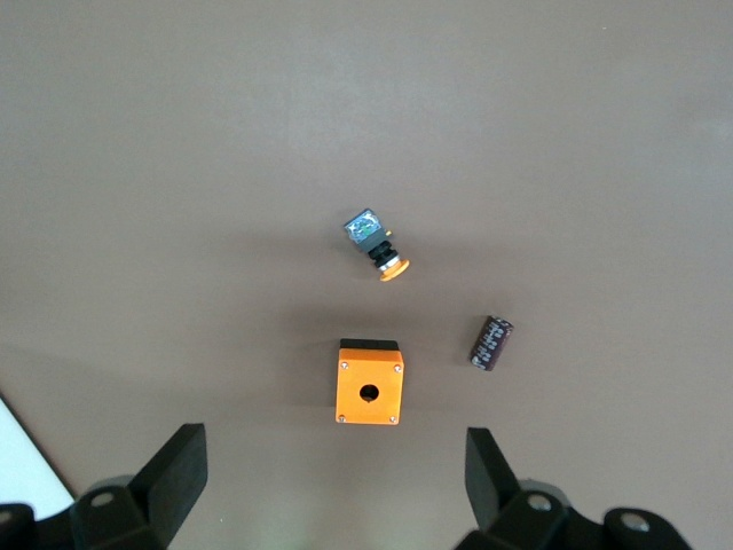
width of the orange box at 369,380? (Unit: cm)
approx. 7.4 cm
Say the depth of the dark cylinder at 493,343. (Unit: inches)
approx. 20.7 in
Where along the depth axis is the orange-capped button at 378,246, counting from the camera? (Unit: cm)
approx. 49.5 cm
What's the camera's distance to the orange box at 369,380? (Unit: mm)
approx. 493 mm
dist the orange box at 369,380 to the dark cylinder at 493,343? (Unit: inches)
approx. 6.1 in
